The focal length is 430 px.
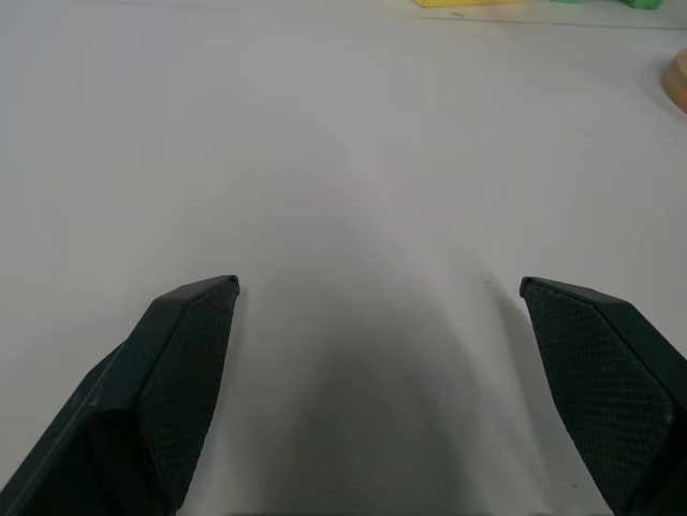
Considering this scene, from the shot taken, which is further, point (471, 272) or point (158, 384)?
point (471, 272)

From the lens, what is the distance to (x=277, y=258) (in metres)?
0.127

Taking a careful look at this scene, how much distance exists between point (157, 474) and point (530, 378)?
89mm

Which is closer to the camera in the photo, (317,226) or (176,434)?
(176,434)

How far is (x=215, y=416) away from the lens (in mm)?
93

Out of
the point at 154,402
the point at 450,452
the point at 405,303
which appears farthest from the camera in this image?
the point at 405,303

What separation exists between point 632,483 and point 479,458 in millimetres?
38

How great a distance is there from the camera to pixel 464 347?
0.113m

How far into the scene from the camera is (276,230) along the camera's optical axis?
0.134 meters

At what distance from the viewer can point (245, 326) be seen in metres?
0.109

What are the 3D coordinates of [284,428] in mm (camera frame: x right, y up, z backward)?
(-13, -37, -93)

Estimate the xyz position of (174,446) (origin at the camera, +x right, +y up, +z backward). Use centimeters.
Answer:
(-2.6, -2.9, -6.5)

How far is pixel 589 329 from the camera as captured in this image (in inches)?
2.92

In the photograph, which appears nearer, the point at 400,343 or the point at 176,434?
the point at 176,434

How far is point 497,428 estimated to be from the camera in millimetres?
99

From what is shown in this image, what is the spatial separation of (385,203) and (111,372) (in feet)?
0.345

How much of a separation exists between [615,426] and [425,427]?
0.138 feet

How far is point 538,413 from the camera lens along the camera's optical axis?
10.3cm

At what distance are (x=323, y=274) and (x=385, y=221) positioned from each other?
0.031m

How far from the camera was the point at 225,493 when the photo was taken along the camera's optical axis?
0.084 metres

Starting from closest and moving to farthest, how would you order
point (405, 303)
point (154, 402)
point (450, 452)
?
1. point (154, 402)
2. point (450, 452)
3. point (405, 303)

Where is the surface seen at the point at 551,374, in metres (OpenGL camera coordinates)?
(0.042, -0.024, -0.086)

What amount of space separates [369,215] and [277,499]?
0.088 metres
